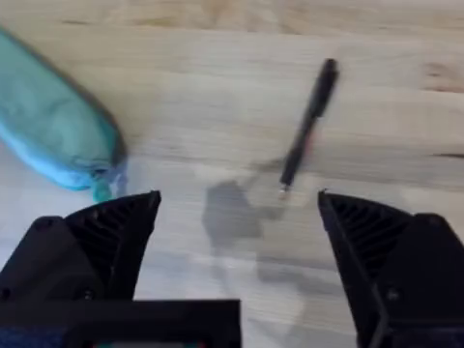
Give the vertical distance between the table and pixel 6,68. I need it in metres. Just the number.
0.069
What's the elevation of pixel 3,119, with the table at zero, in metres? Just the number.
0.093
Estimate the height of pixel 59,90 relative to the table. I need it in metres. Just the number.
0.046
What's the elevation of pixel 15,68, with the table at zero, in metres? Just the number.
0.062
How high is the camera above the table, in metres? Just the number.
0.353
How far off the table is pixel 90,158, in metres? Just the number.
0.057
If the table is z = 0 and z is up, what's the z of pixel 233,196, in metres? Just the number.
0.000
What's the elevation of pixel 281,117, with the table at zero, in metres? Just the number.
0.000
